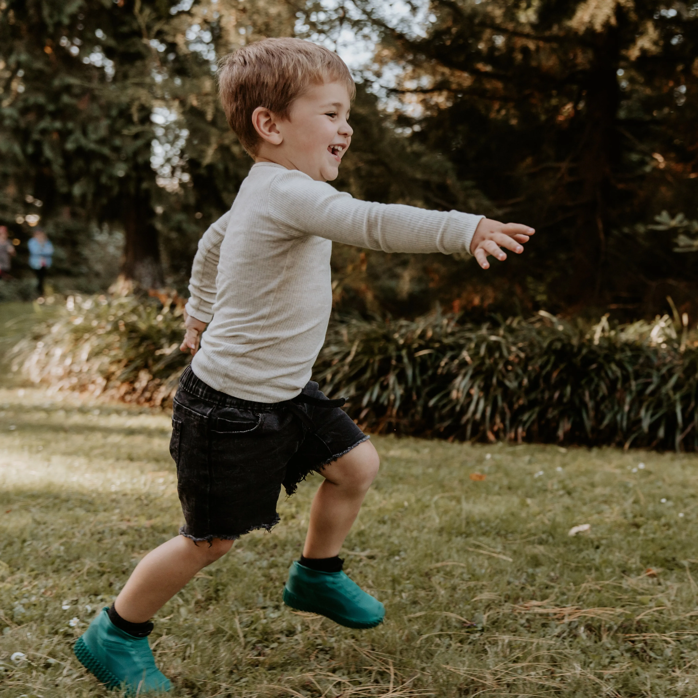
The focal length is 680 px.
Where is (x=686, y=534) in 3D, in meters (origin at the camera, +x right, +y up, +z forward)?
(1.52, -0.83, 3.07)

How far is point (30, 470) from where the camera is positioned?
157 inches

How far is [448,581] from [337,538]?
0.71 metres

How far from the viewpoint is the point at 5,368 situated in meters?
8.26

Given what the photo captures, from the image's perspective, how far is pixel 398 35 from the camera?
5.78 meters

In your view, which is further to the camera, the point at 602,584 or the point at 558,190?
the point at 558,190

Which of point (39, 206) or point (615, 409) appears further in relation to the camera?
point (39, 206)

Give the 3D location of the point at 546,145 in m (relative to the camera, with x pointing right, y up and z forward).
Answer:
(1.99, 2.06, 6.91)

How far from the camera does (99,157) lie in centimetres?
841

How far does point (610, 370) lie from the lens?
17.1 feet

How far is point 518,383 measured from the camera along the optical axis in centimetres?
536

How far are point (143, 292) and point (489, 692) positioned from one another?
7.71 meters

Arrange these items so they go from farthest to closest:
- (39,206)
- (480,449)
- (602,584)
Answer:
(39,206), (480,449), (602,584)

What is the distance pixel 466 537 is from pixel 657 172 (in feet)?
15.6

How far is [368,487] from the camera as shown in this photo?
2.35m

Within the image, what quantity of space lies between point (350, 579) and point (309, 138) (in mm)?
1308

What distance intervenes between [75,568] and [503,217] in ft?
16.7

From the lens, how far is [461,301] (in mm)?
6566

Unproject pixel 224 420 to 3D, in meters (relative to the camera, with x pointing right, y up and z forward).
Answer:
(-0.32, -0.18, 1.73)

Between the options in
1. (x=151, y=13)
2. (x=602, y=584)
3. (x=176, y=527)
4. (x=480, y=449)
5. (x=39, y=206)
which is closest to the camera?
(x=602, y=584)

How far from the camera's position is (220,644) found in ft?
6.94

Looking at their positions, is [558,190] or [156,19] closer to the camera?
[558,190]

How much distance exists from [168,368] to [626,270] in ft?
15.1
